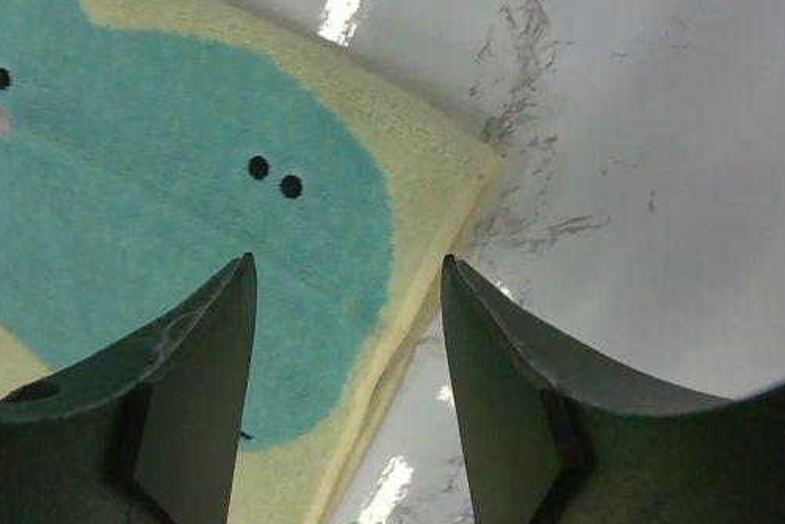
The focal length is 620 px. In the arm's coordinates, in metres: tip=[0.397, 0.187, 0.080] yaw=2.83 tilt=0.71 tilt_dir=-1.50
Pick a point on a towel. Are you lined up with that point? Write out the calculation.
Towel: at (97, 131)
Going straight down, the gripper lands at: (402, 216)
Offset right in the picture ≈ -0.122 m
Offset up in the picture ≈ 0.025 m
Picture right, in the arm's axes = (cos(yaw), sin(yaw)) = (cos(2.83), sin(2.83)) = (-0.952, 0.307)
Picture up, in the arm's axes = (-sin(yaw), cos(yaw)) = (-0.307, -0.952)
Move = offset right × picture right + offset up × picture up = -0.122 × (-0.952, 0.307) + 0.025 × (-0.307, -0.952) = (0.108, -0.061) m
New position = tip + move = (0.397, 0.187) + (0.108, -0.061) = (0.505, 0.126) m
Length of the move = √(0.108² + (-0.061)²) = 0.124 m
Lined up (within 0.02 m)? 0.124 ≥ 0.02, so no
